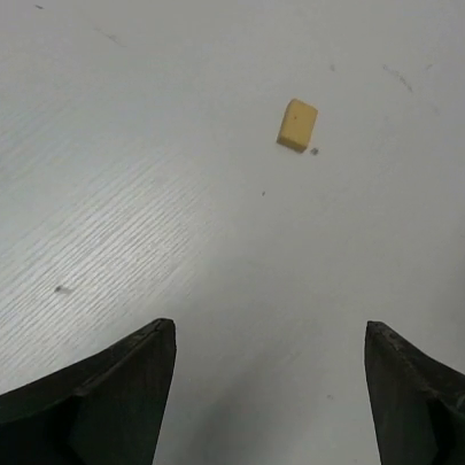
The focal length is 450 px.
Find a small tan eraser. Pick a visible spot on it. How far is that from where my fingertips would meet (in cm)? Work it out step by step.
Where the fingertips would meet: pixel (267, 330), depth: about 14.9 cm
Small tan eraser: pixel (296, 129), depth: about 33.5 cm
Ahead = object depth - fingertip depth = 33.5 - 14.9 = 18.6 cm
Right of the fingertips: about 1.5 cm
Down from the fingertips: about -12.9 cm
Distance = sqrt(ahead^2 + right^2 + down^2) = sqrt(18.6^2 + 1.5^2 + (-12.9)^2) = 22.7 cm
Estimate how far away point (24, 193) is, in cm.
27.9
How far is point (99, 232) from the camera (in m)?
0.292
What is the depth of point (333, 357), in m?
0.342
